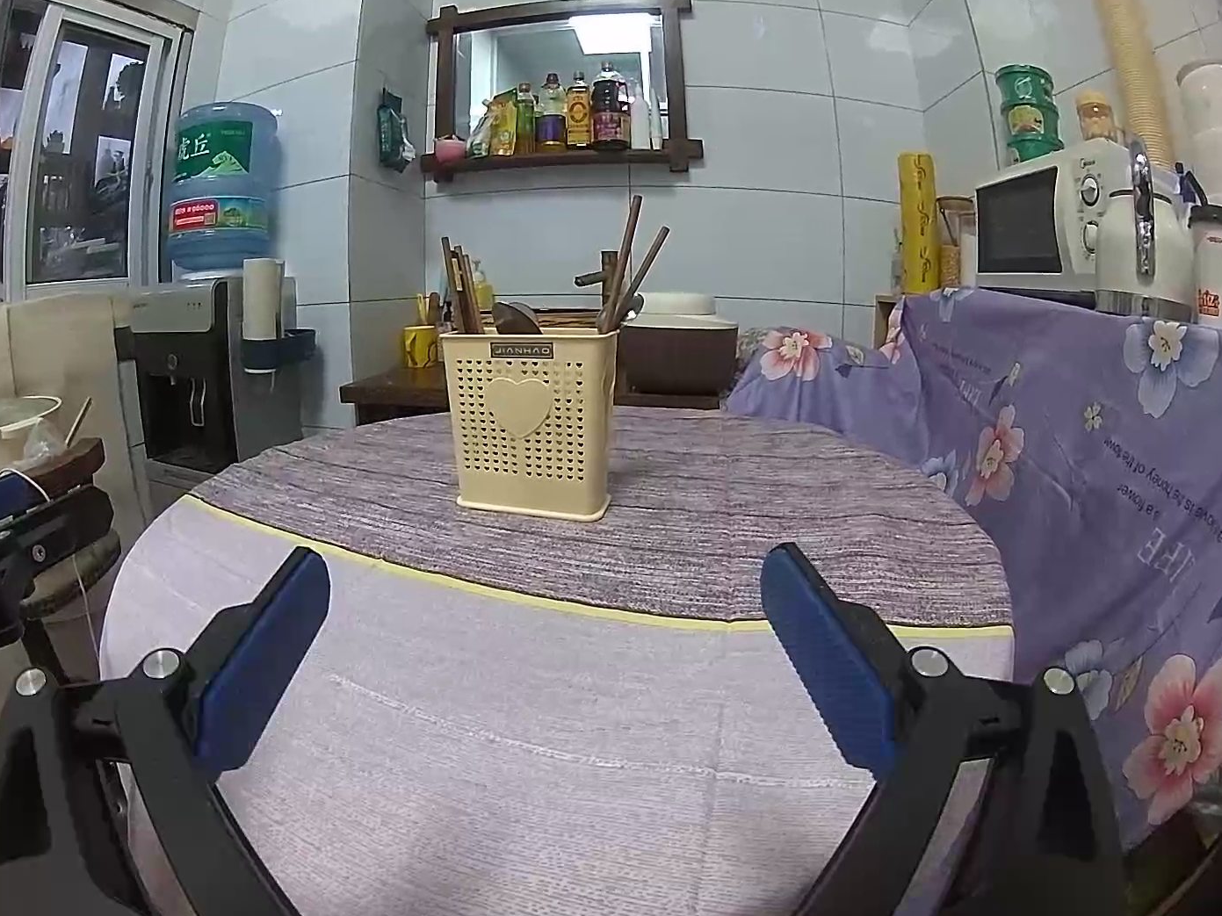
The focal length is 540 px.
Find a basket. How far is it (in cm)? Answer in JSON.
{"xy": [531, 401], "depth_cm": 43.4}
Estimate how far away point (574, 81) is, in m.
1.31
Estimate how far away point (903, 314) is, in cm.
105.3
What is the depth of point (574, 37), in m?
1.31
